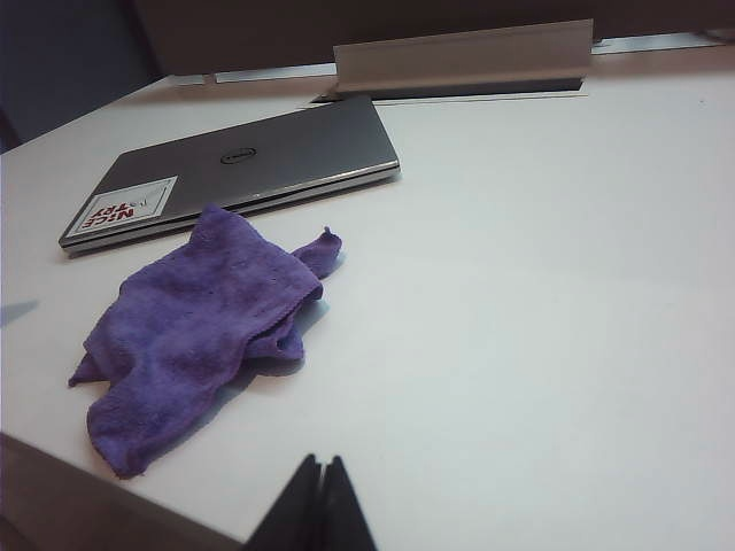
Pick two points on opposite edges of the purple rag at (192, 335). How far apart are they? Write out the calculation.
Actual span: about 15.6 cm
Endpoints: (88, 430), (286, 252)
Span in pixels = sqrt((286 - 88)^2 + (430 - 252)^2) = 266 px
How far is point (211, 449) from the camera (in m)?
0.27
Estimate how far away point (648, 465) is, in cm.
21.9
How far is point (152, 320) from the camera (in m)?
0.34
